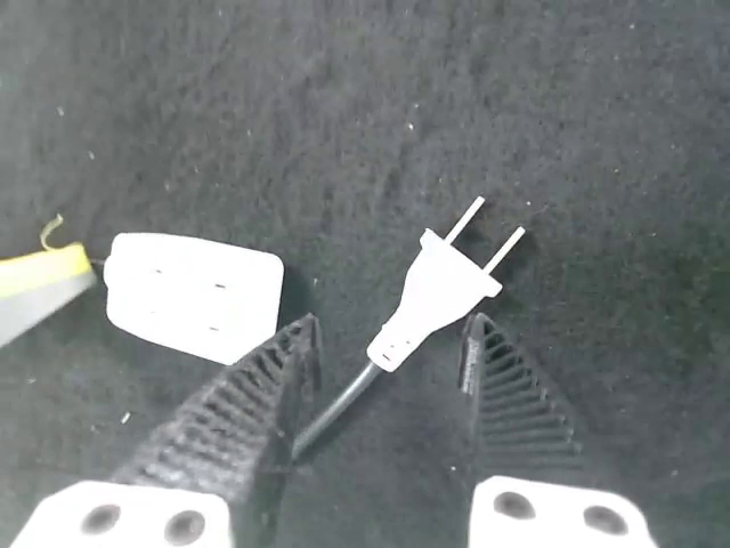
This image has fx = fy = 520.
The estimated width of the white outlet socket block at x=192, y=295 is 3.2 centimeters.
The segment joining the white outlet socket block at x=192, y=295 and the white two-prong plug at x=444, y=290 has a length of 6.9 centimeters.
